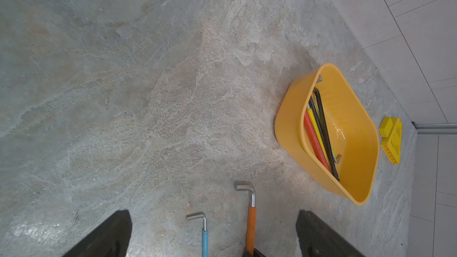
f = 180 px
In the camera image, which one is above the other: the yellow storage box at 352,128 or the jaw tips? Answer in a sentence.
In the camera image, the yellow storage box at 352,128 is above the jaw tips.
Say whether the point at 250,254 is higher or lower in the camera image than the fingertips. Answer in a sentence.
The point at 250,254 is lower in the camera image.
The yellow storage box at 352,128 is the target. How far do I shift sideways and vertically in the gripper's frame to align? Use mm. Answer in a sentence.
To line the gripper up with the yellow storage box at 352,128 in its own frame, it should move 307 mm right and 118 mm down.
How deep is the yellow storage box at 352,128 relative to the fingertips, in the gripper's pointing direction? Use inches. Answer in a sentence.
The fingertips would draw level with the yellow storage box at 352,128 after a forward move of 11.1 in.
